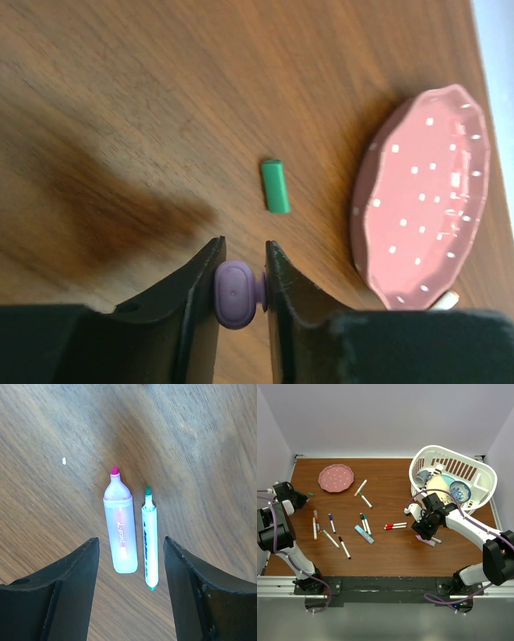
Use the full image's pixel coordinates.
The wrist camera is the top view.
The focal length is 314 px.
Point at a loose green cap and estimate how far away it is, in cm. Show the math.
Position in the image: (275, 186)
Opposite edges: (270, 159), (279, 213)
Apparent size = sqrt((279 - 270)**2 + (213 - 159)**2) = 55 px
True size ~ 3.2 cm
Depth = focal length * true size / apparent size = 314 * 3.2 / 55 = 18.3 cm
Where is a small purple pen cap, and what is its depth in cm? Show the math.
Position in the image: (233, 294)
Opposite edges: (240, 260), (240, 329)
Apparent size = 329 - 260 = 69 px
True size ~ 2.4 cm
Depth = focal length * true size / apparent size = 314 * 2.4 / 69 = 10.9 cm
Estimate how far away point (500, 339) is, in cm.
3.2
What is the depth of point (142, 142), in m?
0.140
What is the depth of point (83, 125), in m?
0.126
